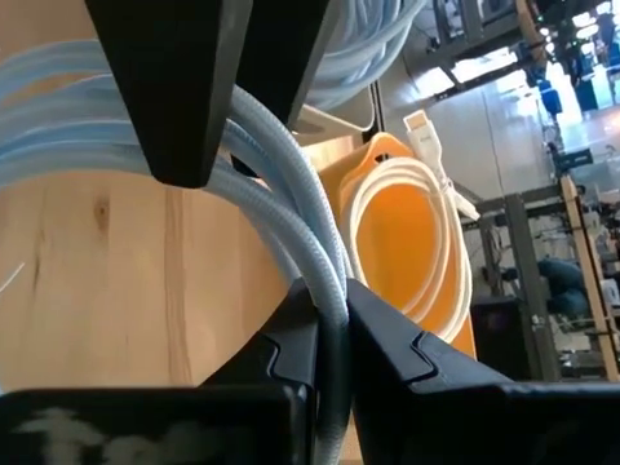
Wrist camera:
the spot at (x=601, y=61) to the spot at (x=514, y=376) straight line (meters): 3.43
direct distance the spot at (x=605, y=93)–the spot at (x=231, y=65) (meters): 5.00
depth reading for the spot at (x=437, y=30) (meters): 3.34
